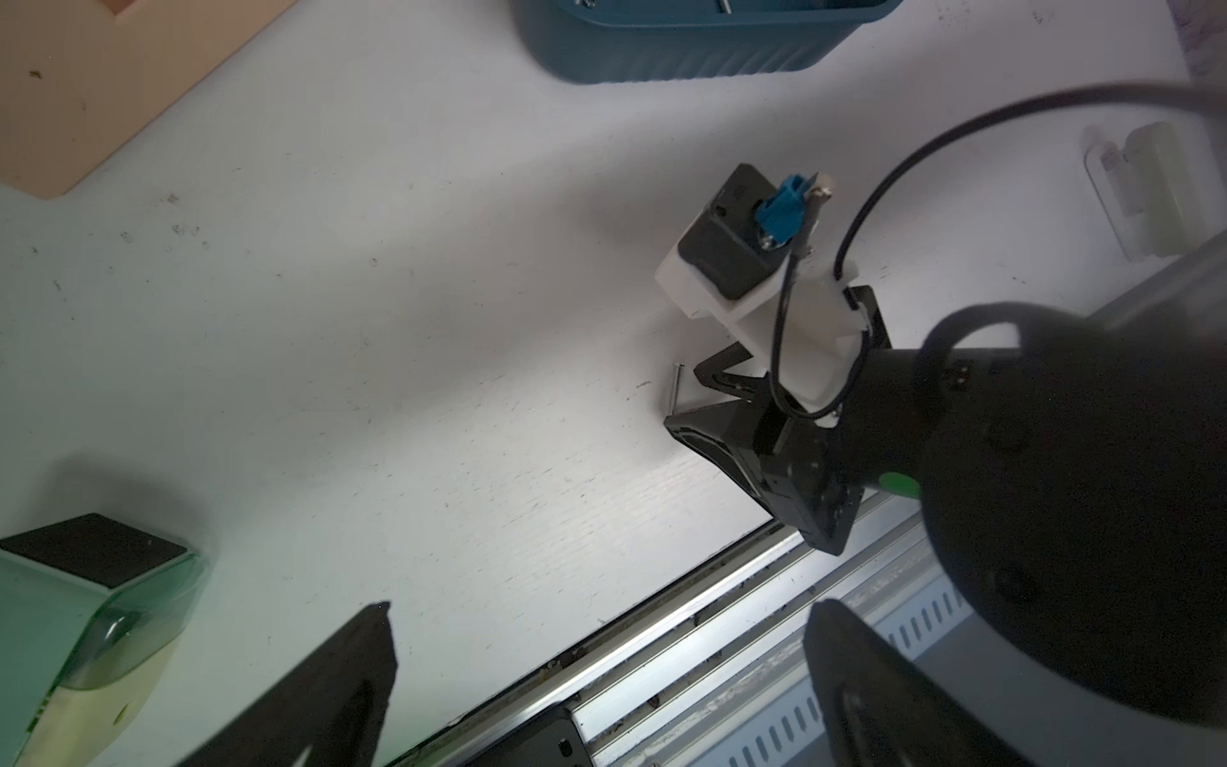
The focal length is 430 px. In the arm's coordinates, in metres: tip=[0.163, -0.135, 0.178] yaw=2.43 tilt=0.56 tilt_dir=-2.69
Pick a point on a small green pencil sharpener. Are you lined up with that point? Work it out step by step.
Small green pencil sharpener: at (100, 587)
Going straight down, the gripper lands at: (539, 479)
Offset right in the image ≈ -0.176 m
Offset up in the image ≈ -0.022 m
Image right, in the arm's axes = (cos(yaw), sin(yaw)) = (cos(2.43), sin(2.43)) = (-0.757, 0.653)
Image up, in the arm's axes = (-sin(yaw), cos(yaw)) = (-0.653, -0.757)
Move = offset right × image right + offset up × image up = -0.176 × (-0.757, 0.653) + (-0.022) × (-0.653, -0.757) = (0.148, -0.098) m
New position = tip + move = (0.163, -0.135) + (0.148, -0.098) = (0.311, -0.233) m
Length of the move = √(0.148² + (-0.098)²) = 0.178 m
Lined up (within 0.02 m)? 0.178 ≥ 0.02, so no
